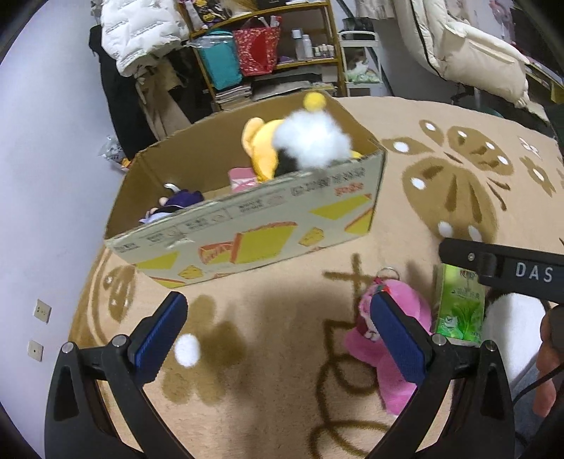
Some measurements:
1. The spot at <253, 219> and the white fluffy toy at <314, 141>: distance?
7.2 cm.
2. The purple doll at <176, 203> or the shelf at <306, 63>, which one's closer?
The purple doll.
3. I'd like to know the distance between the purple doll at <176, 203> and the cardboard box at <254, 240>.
13.3 cm.
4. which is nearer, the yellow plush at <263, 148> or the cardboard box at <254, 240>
The cardboard box.
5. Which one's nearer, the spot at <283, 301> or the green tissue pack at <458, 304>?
The green tissue pack at <458, 304>.
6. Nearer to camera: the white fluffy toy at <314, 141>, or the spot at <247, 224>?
The white fluffy toy at <314, 141>.
